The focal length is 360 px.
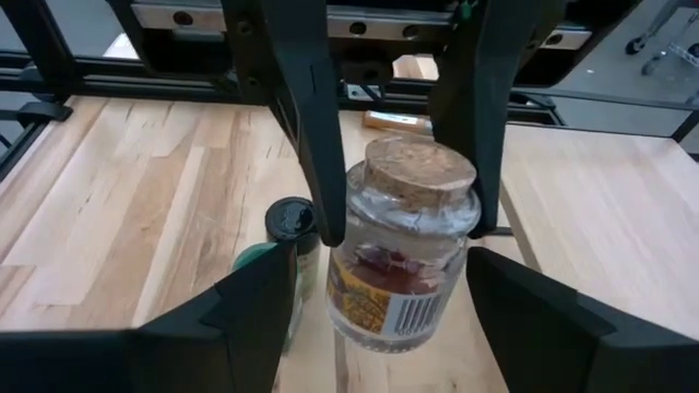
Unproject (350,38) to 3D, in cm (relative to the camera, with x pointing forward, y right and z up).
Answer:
(13.7, 0.0, 6.2)

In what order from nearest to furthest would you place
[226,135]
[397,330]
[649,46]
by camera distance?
[397,330] → [226,135] → [649,46]

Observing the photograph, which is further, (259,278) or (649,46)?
(649,46)

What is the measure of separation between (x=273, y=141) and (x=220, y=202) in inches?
4.79

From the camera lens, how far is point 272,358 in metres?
0.084

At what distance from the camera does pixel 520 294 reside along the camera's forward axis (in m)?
0.079

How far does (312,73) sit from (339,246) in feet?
0.159

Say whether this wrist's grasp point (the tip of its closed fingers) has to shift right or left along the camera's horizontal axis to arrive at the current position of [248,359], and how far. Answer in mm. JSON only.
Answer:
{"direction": "left", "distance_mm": 31}

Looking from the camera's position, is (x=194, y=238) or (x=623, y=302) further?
(x=194, y=238)

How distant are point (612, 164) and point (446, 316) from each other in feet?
0.652

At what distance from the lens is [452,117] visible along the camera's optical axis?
0.123 metres

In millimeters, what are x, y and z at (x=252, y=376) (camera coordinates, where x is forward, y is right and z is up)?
(73, -20, -36)

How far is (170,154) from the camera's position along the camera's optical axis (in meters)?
0.446

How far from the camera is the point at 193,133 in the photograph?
1.556 ft

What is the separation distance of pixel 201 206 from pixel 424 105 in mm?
355

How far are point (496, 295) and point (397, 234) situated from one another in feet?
0.100

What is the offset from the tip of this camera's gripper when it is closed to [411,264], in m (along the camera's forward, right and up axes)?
(-0.022, 0.004, 0.003)

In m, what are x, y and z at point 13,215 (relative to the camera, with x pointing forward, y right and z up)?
(0.364, -0.349, -0.016)

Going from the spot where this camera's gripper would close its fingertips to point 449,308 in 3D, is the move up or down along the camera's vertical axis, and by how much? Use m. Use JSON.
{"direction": "down", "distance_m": 0.090}

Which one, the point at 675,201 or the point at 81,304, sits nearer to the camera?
the point at 675,201

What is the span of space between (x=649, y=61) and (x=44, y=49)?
339.0 cm

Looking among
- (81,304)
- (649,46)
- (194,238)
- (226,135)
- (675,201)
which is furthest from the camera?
(649,46)

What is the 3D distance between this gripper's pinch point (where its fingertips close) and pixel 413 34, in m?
0.084

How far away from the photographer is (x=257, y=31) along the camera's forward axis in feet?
0.356

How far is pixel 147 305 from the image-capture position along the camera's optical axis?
1.050 feet

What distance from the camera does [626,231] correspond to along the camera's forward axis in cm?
24.7

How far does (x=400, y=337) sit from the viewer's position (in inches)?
3.83
